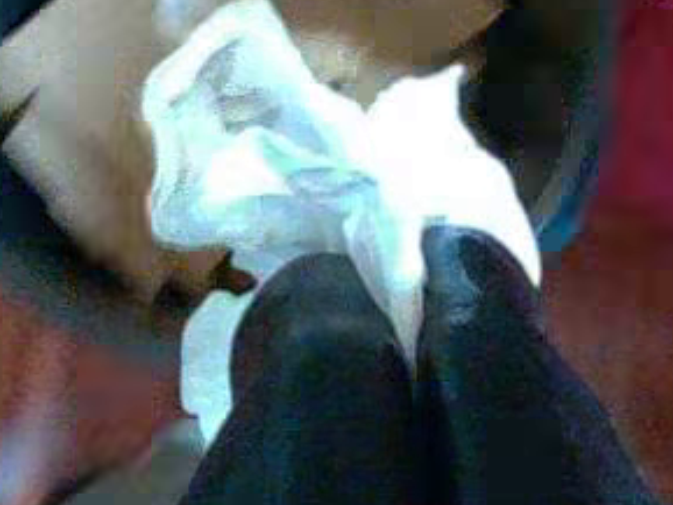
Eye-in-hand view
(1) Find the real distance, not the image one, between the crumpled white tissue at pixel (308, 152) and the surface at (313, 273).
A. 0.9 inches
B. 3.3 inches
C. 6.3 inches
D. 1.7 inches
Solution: A. 0.9 inches
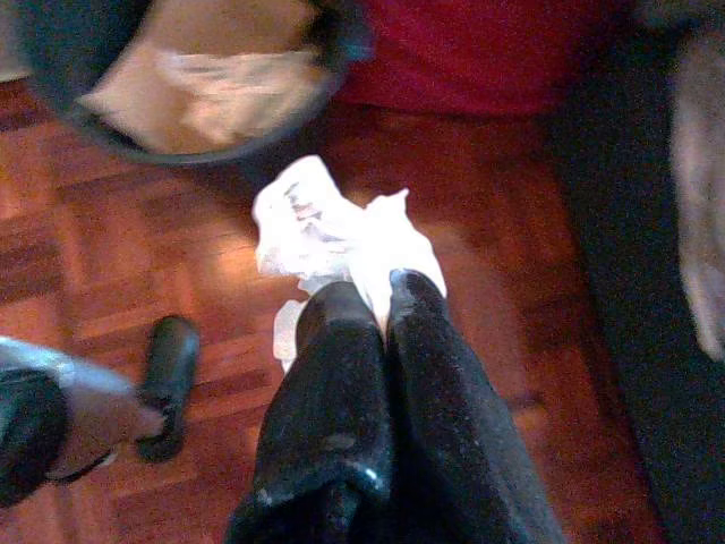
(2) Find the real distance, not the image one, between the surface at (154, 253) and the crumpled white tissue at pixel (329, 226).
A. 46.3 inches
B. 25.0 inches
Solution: B. 25.0 inches
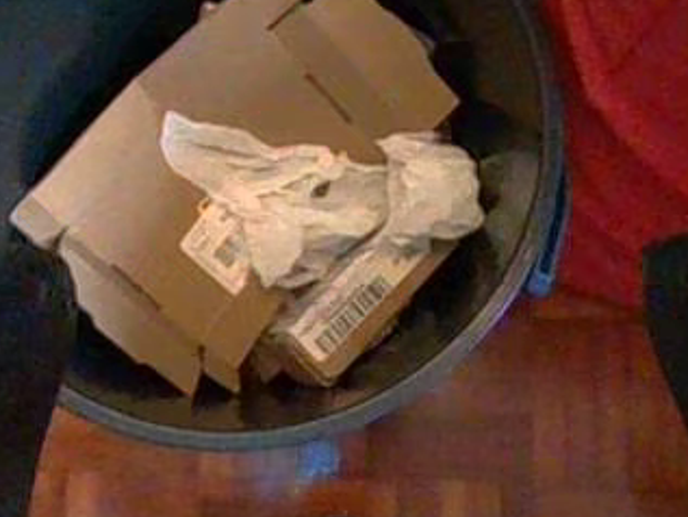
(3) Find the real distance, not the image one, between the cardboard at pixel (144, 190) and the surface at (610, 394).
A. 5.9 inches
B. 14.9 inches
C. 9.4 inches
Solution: B. 14.9 inches
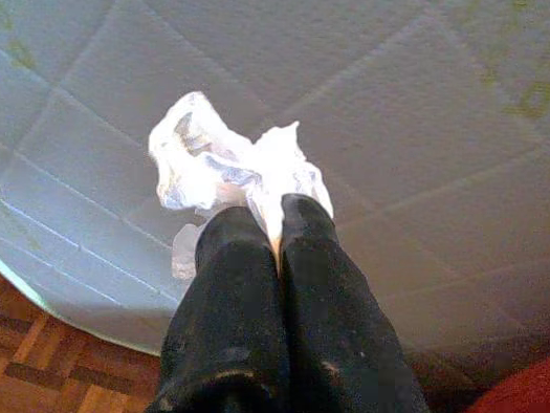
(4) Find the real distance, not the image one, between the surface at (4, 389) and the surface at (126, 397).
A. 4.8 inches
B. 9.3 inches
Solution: B. 9.3 inches
